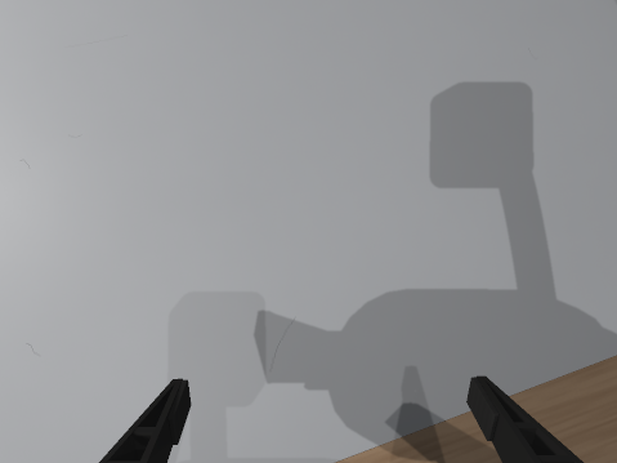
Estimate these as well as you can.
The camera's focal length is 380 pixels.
What's the depth to the point at (62, 237)?
1: 79 mm 2: 173 mm
2
What is the distance between the camera and the point at (217, 8)?
1: 182 mm 2: 595 mm 3: 1075 mm 4: 329 mm
1
I'd like the distance from the camera to the point at (544, 85).
1: 294 mm 2: 178 mm 3: 486 mm
2
Between the point at (430, 105) and the point at (420, 9), how far is it?
1: 47 mm 2: 70 mm
1
Give me the range from the camera to the point at (89, 431).
1: 232 mm 2: 165 mm 3: 326 mm
2
